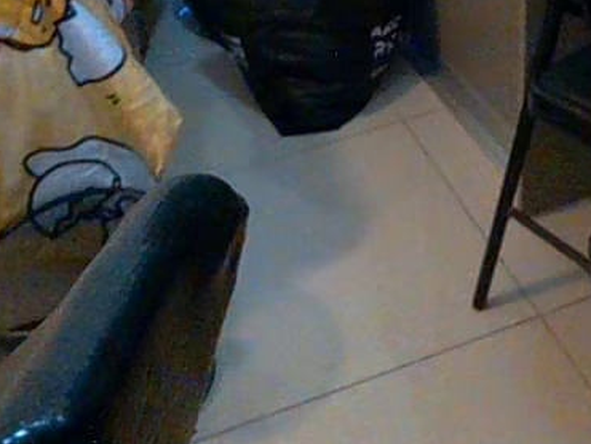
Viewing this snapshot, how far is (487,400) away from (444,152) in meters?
0.536

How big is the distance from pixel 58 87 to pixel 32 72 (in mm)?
34

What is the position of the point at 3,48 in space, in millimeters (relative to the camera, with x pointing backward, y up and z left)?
(-781, 201, 333)

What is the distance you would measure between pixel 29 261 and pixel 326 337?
41.6 cm

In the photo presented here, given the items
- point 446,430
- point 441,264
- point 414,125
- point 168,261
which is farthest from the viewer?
point 414,125

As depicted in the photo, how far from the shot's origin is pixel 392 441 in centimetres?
82.7

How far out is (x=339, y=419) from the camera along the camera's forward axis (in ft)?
2.850

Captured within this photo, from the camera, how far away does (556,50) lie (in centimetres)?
76.2

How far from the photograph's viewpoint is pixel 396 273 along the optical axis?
102.9 cm

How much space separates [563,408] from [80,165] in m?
0.693

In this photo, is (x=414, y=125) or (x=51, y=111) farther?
(x=414, y=125)

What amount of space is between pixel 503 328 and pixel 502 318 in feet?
0.055

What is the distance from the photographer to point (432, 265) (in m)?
1.024

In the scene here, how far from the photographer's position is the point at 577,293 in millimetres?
924

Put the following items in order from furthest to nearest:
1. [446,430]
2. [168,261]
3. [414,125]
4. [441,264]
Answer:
[414,125] > [441,264] > [446,430] > [168,261]

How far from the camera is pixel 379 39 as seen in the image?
53.48 inches

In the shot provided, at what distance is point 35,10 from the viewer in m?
0.790

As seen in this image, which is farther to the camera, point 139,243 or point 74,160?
point 74,160

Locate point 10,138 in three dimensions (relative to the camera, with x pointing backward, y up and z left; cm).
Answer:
(-82.3, 10.3, 34.0)

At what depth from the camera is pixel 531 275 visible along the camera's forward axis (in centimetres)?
96.7

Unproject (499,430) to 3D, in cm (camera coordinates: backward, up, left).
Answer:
(-80.6, -25.9, -25.4)

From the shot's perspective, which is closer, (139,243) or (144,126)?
(139,243)

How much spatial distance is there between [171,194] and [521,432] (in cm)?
81.0
